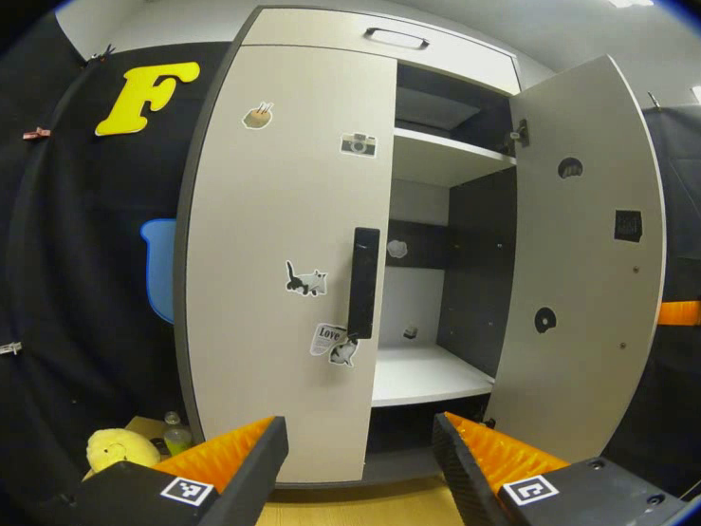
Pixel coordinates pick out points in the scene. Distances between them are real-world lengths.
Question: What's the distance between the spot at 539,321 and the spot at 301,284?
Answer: 35.0 cm

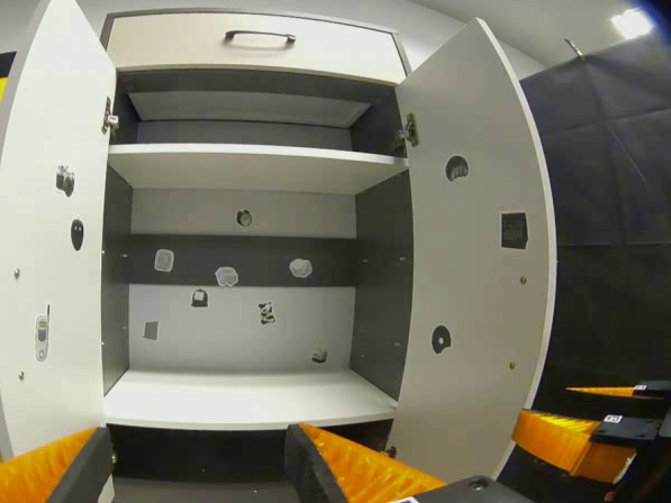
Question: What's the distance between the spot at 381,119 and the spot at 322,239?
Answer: 29.6 cm

